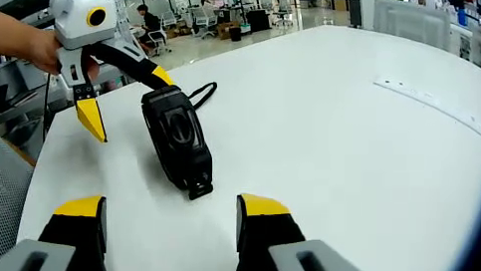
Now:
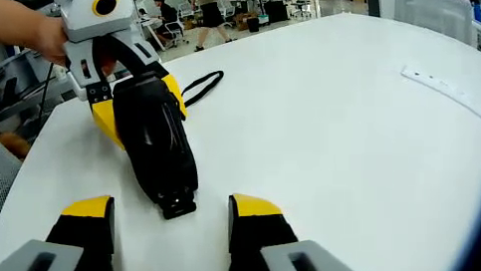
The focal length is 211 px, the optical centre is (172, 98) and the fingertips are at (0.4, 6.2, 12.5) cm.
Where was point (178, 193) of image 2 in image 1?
[198, 179]
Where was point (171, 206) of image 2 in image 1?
[196, 189]
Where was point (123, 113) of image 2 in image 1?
[152, 117]
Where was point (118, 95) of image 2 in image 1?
[148, 104]
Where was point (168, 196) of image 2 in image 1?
[191, 182]
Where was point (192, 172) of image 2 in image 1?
[209, 164]
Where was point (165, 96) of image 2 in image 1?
[187, 104]
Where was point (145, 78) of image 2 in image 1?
[170, 90]
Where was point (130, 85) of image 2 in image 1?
[157, 96]
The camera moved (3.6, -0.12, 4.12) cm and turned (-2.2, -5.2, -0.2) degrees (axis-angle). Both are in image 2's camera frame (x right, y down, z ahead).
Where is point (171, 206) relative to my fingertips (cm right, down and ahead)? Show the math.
In image 1: (196, 189)
Lens distortion: large, but it mostly cancels out here
Corrected for the turn = (196, 189) rotated by (2.2, 5.2, 0.2) degrees = (215, 181)
Disparity in x = 215 − 171 = 44 px
Pixels from centre = 215 − 172 = 43 px
Depth = (focal length × move right − pixels from centre × move ahead) / disparity = (211 × 3.6 − 43 × 4.12) / 44 = (759.6 − 177.16) / 44 = 582.44 / 44 = 13.2 cm
Right of the camera ≈ 0.0 cm
Down from the camera ≈ 7.5 cm
Offset = (right, down, depth) − fingertips = (0.0, 7.5, 13.2) − (0.4, 6.2, 12.5) = (-0.4, 1.3, 0.7) cm
Would the fingertips close on that exact spot? maybe
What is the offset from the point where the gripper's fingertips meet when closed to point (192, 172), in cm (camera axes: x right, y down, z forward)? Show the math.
In image 1: (209, 164)
Lens distortion: small
Corrected for the turn = (209, 164) rotated by (2.2, 5.2, 0.2) degrees = (228, 157)
Disparity in x = 228 − 192 = 36 px
Pixels from centre = 228 − 172 = 56 px
Depth = (focal length × move right − pixels from centre × move ahead) / disparity = (211 × 3.6 − 56 × 4.12) / 36 = (759.6 − 230.72) / 36 = 528.88 / 36 = 14.7 cm
Right of the camera ≈ 1.5 cm
Down from the camera ≈ 5.5 cm
Offset = (right, down, depth) − fingertips = (1.5, 5.5, 14.7) − (0.4, 6.2, 12.5) = (1.1, -0.7, 2.2) cm
Would the fingertips close on that exact spot? no
